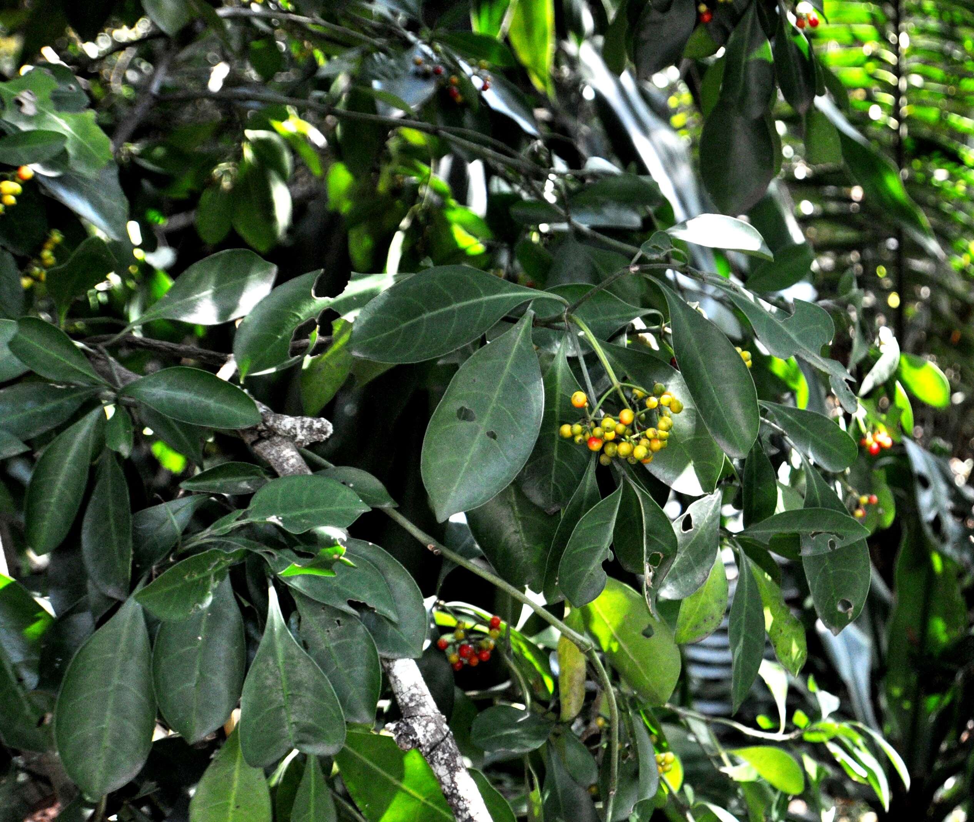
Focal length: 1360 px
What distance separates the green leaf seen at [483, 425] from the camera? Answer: approximately 63.0 cm
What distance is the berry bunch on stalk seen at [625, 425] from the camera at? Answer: approximately 65.2 cm
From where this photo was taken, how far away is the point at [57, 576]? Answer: approximately 76.4 cm
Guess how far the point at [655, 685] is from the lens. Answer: approximately 79.8 cm
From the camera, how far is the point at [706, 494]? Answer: approximately 68.3 cm
